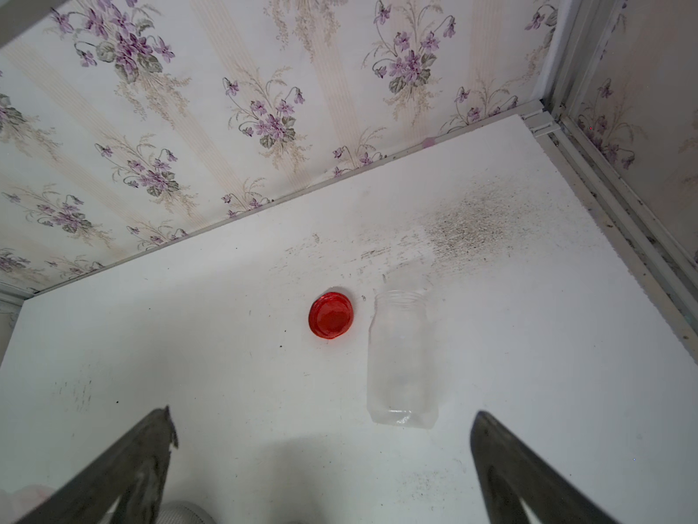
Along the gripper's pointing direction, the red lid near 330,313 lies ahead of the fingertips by 287 millimetres.
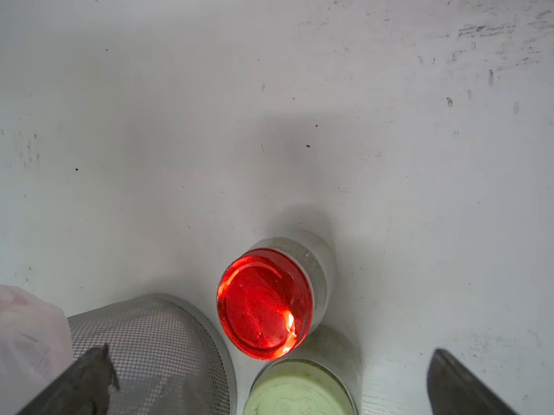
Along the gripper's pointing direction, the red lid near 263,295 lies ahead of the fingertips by 97 millimetres.
